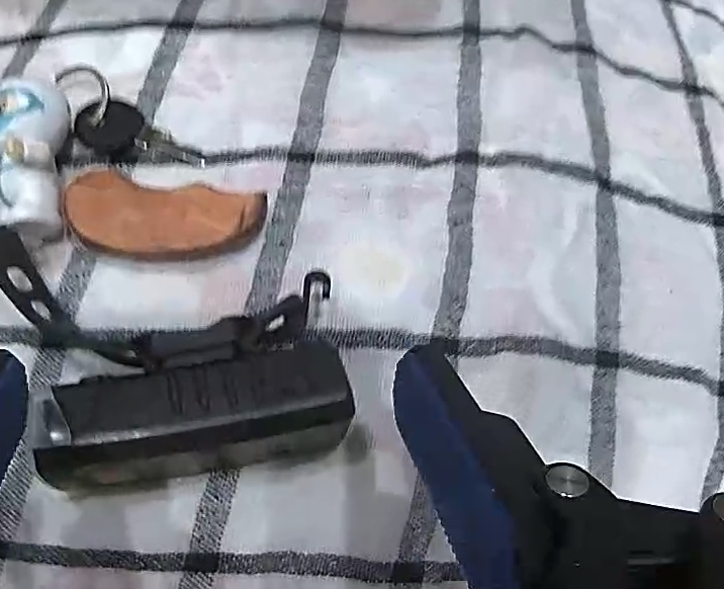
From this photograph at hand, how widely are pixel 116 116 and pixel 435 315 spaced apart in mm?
110

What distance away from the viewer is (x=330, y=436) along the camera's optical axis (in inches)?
5.54

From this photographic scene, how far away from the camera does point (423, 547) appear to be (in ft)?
0.48

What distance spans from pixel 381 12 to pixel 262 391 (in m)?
0.14

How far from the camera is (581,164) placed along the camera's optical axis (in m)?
0.20

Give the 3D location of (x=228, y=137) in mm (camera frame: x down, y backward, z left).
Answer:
(-47, -179, 39)

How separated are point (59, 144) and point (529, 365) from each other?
14.4cm

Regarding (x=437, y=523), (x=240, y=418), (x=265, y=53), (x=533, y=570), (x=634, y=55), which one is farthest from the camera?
(x=634, y=55)

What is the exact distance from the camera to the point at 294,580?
0.14m

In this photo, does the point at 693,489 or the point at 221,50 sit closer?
the point at 693,489

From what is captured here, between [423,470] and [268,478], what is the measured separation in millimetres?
49

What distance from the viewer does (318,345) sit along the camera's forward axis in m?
0.14

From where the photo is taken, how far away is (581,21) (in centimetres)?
22.1

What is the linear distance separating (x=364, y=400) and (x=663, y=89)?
167 mm

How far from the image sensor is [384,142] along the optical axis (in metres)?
0.19

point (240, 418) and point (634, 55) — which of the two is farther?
point (634, 55)

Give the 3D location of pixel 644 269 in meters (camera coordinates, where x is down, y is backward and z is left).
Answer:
(-0.004, -0.184, -0.091)

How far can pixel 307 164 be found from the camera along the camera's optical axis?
0.18 meters

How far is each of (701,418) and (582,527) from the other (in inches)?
4.65

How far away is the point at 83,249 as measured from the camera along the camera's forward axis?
158 millimetres

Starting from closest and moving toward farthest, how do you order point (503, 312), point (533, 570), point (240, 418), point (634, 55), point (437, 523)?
point (533, 570)
point (240, 418)
point (437, 523)
point (503, 312)
point (634, 55)

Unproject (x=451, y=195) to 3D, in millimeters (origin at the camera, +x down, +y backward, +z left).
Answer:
(-28, -182, -27)

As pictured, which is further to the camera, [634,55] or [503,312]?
[634,55]
